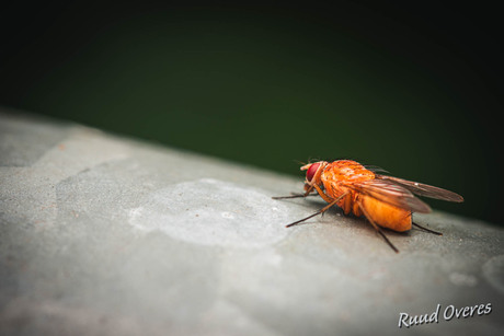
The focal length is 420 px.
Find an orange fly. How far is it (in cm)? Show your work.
Position in the image: (369, 195)
Opposite edges: (273, 197), (459, 201)
Apparent span = sqrt((459 - 273)**2 + (201 - 197)**2) = 186 px
Real span ~ 1.1 cm
Depth = focal length * real span / apparent span = 420 * 1.1 / 186 = 2.5 cm
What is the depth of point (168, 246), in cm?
2.1
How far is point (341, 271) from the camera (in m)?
0.02
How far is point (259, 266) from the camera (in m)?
0.02
